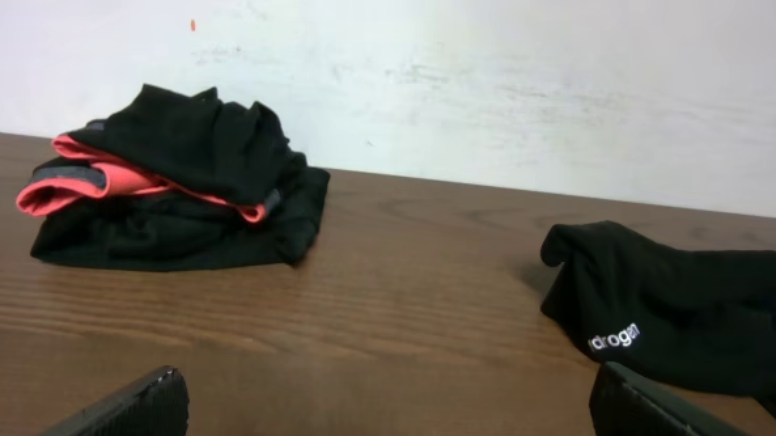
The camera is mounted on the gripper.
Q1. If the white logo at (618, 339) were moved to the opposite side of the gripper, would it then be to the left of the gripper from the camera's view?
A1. yes

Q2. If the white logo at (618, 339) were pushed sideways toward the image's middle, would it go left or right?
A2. left

